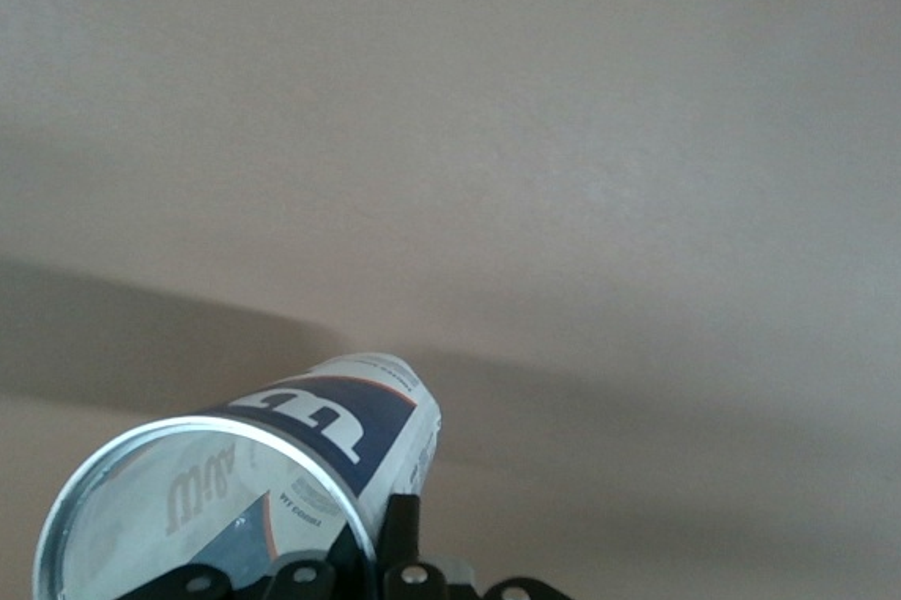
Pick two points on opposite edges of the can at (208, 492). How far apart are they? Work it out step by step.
Physical size ≈ 7.5 cm
Edges: (79, 468), (381, 525)
Size in pixels = √((381 - 79)² + (525 - 468)²) = 307 px
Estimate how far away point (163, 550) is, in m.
0.172
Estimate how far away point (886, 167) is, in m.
0.442
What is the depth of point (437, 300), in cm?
39.6
